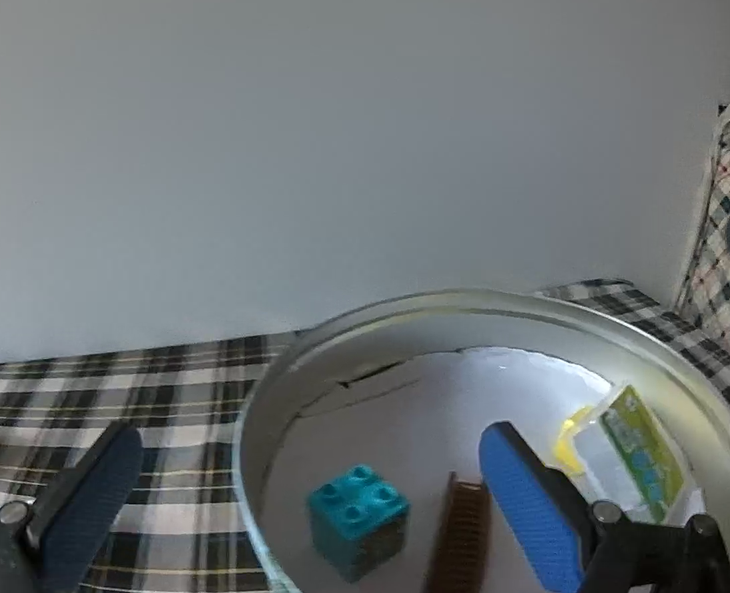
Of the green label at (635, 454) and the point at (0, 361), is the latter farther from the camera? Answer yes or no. yes
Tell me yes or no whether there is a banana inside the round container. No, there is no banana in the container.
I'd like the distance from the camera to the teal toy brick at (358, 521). 0.137 metres
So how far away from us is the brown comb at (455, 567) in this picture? 0.139 metres
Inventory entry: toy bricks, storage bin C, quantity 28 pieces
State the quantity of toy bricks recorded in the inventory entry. The inventory entry records 28 pieces.
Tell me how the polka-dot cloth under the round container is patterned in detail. It's plaid, not polka-dot.
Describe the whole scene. A round, silvery basin sits on patterned fabric in front of a plain pale grey wall. Inside it are a teal studded toy brick, a brown ridged object that looks like a comb, and a packet with a green printed label. Two gripper fingers with blue pads reach in from the bottom of the view.
